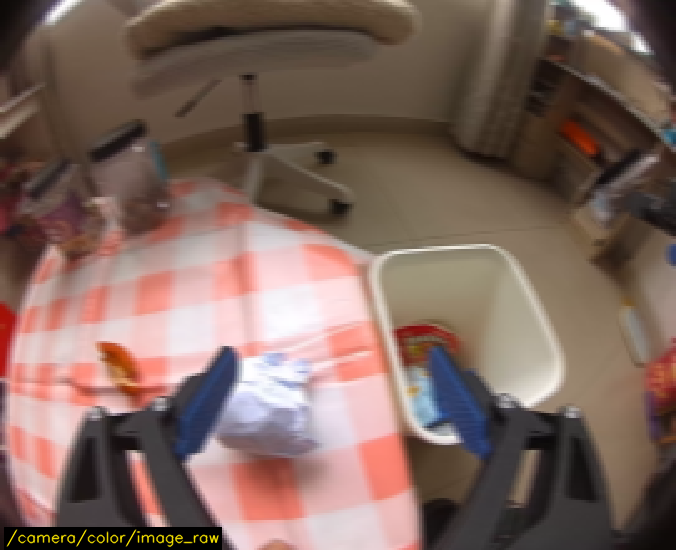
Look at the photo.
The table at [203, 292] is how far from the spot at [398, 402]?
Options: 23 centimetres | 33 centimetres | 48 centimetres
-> 23 centimetres
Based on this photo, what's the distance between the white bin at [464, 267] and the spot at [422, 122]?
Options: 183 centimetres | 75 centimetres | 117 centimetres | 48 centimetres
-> 117 centimetres
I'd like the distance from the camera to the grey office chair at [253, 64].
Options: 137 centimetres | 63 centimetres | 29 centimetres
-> 29 centimetres
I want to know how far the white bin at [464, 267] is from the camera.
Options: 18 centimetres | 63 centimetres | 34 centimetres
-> 34 centimetres
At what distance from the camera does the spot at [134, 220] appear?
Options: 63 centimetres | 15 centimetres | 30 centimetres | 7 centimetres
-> 30 centimetres
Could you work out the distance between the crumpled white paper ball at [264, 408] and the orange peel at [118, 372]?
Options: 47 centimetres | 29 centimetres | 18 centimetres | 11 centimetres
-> 18 centimetres
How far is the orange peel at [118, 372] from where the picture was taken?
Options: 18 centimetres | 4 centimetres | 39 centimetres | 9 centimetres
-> 18 centimetres
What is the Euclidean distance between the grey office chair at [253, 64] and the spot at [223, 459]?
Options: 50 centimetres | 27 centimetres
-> 50 centimetres
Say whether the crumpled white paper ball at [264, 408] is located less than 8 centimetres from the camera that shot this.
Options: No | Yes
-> No
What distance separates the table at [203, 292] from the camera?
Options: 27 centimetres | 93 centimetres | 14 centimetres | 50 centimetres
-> 27 centimetres
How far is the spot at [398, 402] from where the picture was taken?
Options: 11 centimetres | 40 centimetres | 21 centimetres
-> 21 centimetres
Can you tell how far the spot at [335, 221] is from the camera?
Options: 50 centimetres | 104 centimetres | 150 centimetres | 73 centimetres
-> 73 centimetres
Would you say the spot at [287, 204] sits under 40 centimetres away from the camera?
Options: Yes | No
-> No
